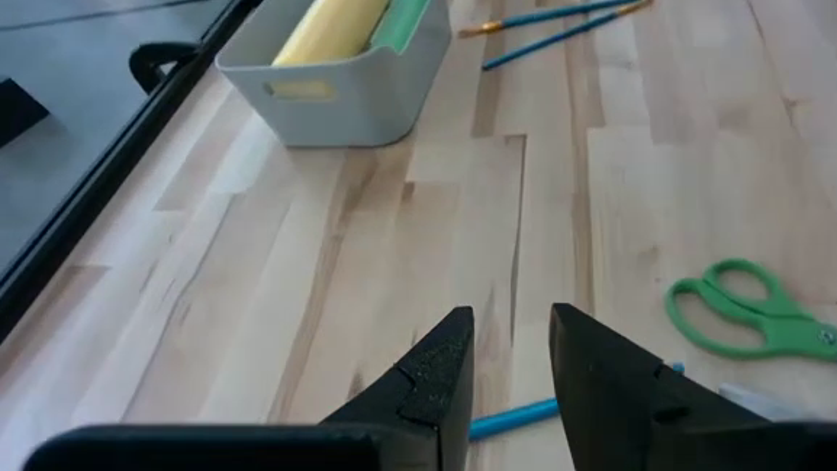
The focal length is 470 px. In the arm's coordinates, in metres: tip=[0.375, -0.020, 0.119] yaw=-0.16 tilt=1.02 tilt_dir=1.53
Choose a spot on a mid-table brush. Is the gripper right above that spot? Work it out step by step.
Mid-table brush: at (508, 415)
Where the gripper would land: (548, 462)
Gap right in the picture ≈ -0.017 m
Gap up in the picture ≈ 0.022 m
Picture right, in the arm's axes = (cos(yaw), sin(yaw)) = (cos(-0.16), sin(-0.16)) = (0.987, -0.159)
Picture up, in the arm's axes = (-sin(yaw), cos(yaw)) = (0.159, 0.987)
Move = gap right × picture right + gap up × picture up = -0.017 × (0.987, -0.159) + 0.022 × (0.159, 0.987) = (-0.013, 0.024) m
New position = tip + move = (0.375, -0.020) + (-0.013, 0.024) = (0.362, 0.004) m
Distance to move = √((-0.013)² + 0.024²) = 0.027 m
Lined up (within 0.02 m)? 0.027 ≥ 0.02, so no
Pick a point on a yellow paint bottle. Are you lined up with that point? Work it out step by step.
Yellow paint bottle: at (337, 13)
Where the gripper would land: (548, 462)
Gap right in the picture ≈ -0.125 m
Gap up in the picture ≈ 0.308 m
Picture right, in the arm's axes = (cos(yaw), sin(yaw)) = (cos(-0.16), sin(-0.16)) = (0.987, -0.159)
Picture up, in the arm's axes = (-sin(yaw), cos(yaw)) = (0.159, 0.987)
Move = gap right × picture right + gap up × picture up = -0.125 × (0.987, -0.159) + 0.308 × (0.159, 0.987) = (-0.074, 0.324) m
New position = tip + move = (0.375, -0.020) + (-0.074, 0.324) = (0.301, 0.304) m
Distance to move = √((-0.074)² + 0.324²) = 0.332 m
Lined up (within 0.02 m)? 0.332 ≥ 0.02, so no
